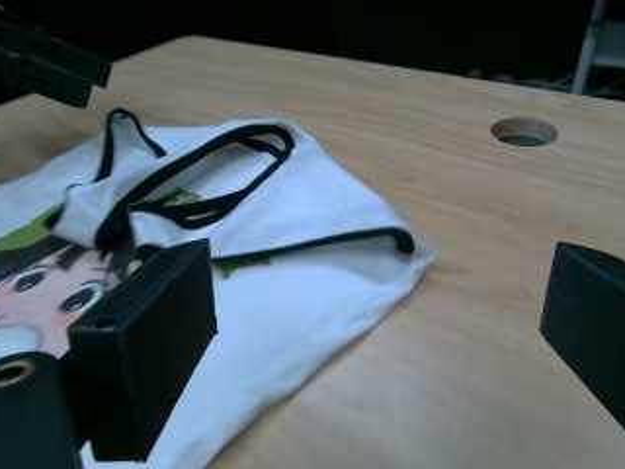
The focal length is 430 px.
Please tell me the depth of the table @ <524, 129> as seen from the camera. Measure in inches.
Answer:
roughly 13.1in
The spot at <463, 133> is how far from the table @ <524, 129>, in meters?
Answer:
roughly 0.049m
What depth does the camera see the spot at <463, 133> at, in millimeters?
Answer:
roughly 335mm
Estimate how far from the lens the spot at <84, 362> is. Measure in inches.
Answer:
roughly 2.6in
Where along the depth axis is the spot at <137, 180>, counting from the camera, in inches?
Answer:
roughly 11.3in
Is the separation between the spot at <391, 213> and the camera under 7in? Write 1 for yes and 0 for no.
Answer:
0
